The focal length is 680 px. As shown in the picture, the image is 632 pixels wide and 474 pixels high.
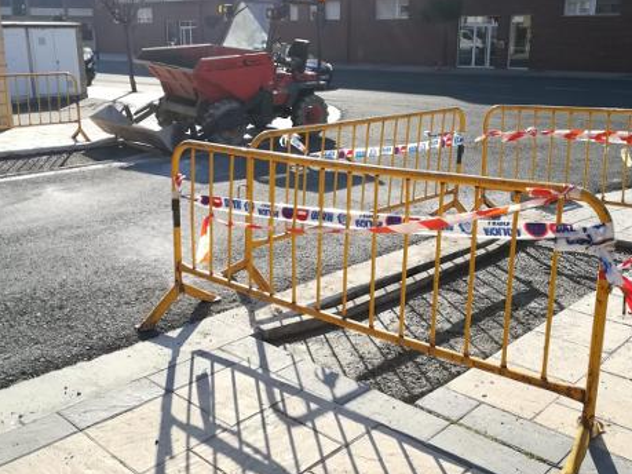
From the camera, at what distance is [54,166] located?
10.3 m

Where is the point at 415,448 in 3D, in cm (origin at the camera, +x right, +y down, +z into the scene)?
(47, 101, 328)

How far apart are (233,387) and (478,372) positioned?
56.9 inches

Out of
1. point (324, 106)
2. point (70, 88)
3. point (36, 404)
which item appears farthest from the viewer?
point (70, 88)

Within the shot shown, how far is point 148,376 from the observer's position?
395cm

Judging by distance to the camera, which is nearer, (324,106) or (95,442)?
(95,442)

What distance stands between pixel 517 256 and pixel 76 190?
556cm

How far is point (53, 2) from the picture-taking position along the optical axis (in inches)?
2382

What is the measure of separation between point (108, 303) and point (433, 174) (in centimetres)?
277

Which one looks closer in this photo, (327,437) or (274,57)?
(327,437)

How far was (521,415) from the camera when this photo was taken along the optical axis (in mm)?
3612

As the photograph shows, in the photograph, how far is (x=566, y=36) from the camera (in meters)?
30.8

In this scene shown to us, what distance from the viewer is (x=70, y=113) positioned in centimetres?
1589

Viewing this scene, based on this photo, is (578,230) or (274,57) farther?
(274,57)

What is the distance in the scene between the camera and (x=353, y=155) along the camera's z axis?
604 centimetres

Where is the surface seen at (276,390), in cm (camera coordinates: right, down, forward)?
(-22, 85, 380)

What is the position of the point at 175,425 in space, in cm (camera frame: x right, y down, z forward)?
(-71, 95, 346)

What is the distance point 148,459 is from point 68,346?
1448mm

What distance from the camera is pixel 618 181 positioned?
8.98 m

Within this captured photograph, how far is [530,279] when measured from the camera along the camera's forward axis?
5.59 meters

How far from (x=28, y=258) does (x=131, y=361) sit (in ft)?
7.91

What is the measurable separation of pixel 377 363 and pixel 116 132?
8485 mm

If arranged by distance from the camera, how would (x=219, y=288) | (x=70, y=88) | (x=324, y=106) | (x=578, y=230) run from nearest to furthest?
(x=578, y=230) → (x=219, y=288) → (x=324, y=106) → (x=70, y=88)
